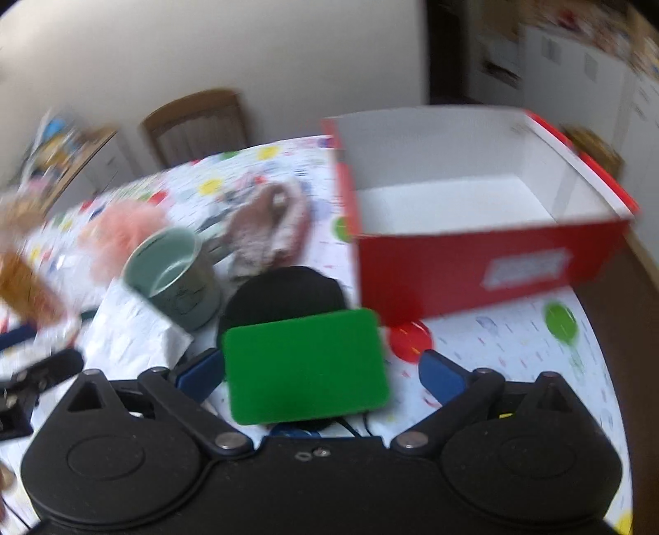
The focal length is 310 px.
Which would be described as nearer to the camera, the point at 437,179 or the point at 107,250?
the point at 107,250

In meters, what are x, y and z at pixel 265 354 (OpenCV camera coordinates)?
(-0.039, 0.050, 0.202)

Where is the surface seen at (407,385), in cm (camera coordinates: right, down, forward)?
(6.5, 8.2, 22.4)

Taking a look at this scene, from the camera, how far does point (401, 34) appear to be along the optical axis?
2.824 ft

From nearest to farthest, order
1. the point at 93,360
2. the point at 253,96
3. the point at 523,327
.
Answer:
1. the point at 93,360
2. the point at 523,327
3. the point at 253,96

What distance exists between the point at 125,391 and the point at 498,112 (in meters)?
0.43

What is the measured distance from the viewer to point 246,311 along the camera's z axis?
0.794ft

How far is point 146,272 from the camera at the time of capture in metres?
0.28

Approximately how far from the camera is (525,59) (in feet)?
4.70

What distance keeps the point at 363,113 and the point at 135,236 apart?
0.30m

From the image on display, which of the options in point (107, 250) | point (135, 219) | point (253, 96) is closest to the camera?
point (107, 250)

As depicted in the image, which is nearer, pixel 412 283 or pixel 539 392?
pixel 539 392

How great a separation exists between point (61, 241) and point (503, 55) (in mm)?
3095

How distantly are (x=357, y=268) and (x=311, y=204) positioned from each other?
0.698ft

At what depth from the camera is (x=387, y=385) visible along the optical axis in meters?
0.19

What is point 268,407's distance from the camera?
19.1 centimetres

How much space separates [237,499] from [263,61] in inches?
48.56

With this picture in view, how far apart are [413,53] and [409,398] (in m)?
1.25

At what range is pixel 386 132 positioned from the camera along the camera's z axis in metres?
0.33

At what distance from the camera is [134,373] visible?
0.643 feet

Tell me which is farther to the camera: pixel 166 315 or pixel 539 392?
pixel 166 315

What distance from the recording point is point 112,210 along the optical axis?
0.31 metres

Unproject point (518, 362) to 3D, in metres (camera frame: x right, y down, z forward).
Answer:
(0.165, 0.069, 0.216)
